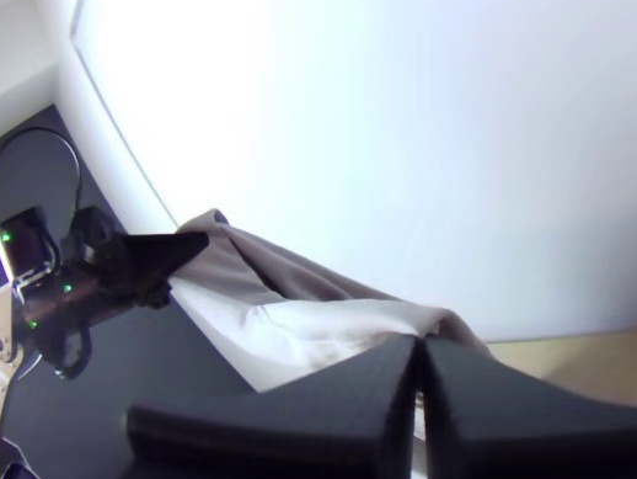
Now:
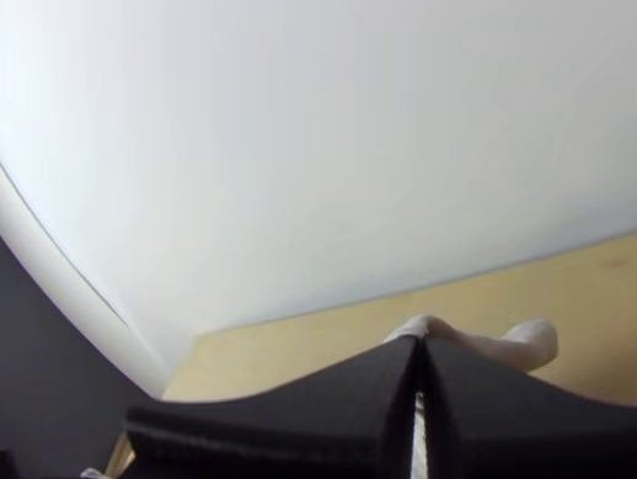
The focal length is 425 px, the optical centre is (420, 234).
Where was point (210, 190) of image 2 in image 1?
[388, 215]
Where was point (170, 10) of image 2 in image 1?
[368, 37]
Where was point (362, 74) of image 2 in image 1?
[571, 135]
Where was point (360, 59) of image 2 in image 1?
[573, 121]
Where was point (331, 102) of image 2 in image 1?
[536, 156]
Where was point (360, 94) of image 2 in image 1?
[567, 153]
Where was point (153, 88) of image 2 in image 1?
[338, 109]
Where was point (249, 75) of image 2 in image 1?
[453, 116]
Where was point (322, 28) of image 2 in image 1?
[539, 86]
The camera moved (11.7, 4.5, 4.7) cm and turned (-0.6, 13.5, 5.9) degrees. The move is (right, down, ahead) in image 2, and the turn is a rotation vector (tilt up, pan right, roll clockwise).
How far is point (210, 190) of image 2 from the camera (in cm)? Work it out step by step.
In image 1: (388, 215)
Lens distortion: too large to triangulate
Depth by eye ≈ 60.8 cm
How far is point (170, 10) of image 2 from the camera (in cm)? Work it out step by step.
In image 1: (368, 37)
Lens distortion: too large to triangulate
Depth by eye ≈ 42.7 cm
